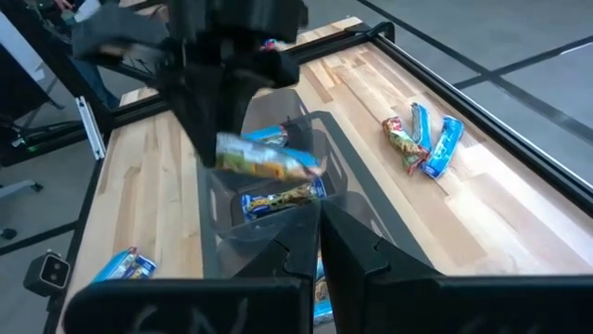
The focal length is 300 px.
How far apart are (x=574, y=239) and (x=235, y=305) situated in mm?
482

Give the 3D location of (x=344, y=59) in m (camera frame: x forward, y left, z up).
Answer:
(0.774, -0.126, 0.269)

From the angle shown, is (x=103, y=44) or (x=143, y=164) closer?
(x=103, y=44)

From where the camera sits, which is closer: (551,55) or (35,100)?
(551,55)

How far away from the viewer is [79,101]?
0.701 metres

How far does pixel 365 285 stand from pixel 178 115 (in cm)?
21.4

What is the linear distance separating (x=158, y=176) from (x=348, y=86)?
1.480ft

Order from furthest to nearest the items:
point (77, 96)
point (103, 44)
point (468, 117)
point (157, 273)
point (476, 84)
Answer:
point (476, 84), point (77, 96), point (468, 117), point (157, 273), point (103, 44)

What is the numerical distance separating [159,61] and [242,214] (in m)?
0.327

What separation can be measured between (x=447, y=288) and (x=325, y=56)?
831mm

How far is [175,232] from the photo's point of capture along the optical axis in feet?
1.645

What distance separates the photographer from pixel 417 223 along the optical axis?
0.421 m

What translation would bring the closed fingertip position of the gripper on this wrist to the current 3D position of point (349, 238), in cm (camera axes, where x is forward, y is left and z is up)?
(-3.4, -0.3, 0.0)

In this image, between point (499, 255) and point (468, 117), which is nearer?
point (499, 255)

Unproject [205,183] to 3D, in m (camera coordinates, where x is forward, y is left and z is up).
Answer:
(0.567, 0.168, -0.034)

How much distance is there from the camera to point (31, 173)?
7.342 feet

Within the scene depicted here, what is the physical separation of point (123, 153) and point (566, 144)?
1895 mm

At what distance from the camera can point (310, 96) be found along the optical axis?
68.9cm

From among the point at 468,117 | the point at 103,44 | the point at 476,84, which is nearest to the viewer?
the point at 103,44

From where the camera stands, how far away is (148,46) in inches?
6.85

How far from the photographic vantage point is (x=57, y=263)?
0.464 metres

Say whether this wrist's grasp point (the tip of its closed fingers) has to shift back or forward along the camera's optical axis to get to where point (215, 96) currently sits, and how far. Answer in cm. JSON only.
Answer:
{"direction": "forward", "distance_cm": 11.3}

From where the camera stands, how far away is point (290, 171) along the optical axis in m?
0.194

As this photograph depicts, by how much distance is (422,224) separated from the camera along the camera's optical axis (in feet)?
1.372

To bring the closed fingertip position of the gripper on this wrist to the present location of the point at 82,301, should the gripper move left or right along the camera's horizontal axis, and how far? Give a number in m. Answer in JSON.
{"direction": "left", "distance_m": 0.034}

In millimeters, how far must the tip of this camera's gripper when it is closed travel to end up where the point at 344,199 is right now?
290

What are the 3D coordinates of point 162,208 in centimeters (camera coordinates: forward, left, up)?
(54.5, 23.9, -7.8)
